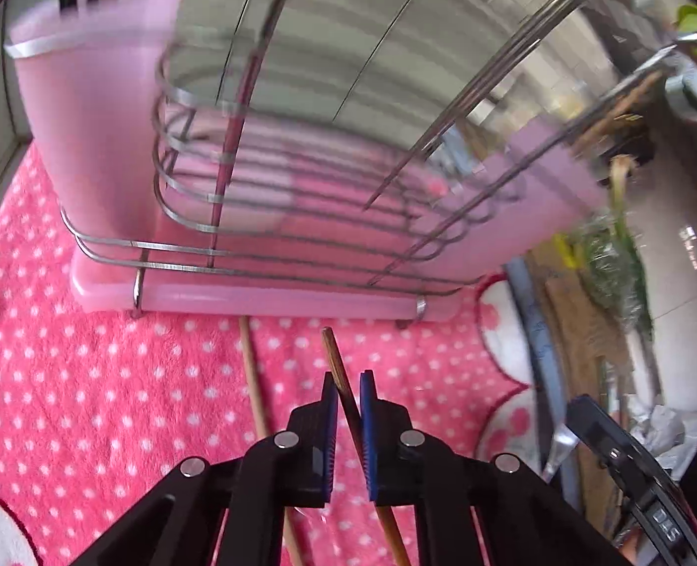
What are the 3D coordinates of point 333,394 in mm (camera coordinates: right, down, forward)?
(-5, 40, 105)

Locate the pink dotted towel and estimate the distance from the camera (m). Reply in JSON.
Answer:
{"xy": [104, 365], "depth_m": 0.130}

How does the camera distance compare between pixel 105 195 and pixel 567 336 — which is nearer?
pixel 105 195

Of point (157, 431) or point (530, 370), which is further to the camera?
point (530, 370)

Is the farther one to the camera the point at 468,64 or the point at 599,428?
the point at 468,64

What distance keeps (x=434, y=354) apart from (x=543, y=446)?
0.185 metres

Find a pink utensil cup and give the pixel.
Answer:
[89,116]

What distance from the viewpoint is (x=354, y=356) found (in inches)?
8.14

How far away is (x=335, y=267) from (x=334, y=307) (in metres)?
0.024

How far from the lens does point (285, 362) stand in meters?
0.183

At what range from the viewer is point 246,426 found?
0.155 meters

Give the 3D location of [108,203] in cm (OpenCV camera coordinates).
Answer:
(-9.8, -3.5, 9.4)

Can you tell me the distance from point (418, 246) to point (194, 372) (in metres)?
0.142

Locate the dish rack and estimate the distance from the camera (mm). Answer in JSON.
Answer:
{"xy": [214, 253], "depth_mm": 142}

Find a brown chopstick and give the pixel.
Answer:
[333, 355]

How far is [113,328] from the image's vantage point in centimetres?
14.3

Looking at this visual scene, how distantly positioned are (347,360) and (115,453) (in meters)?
0.162

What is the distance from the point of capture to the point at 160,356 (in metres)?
0.150

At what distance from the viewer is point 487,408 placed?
9.21 inches

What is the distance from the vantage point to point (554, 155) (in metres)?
0.110

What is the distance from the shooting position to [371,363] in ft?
0.688
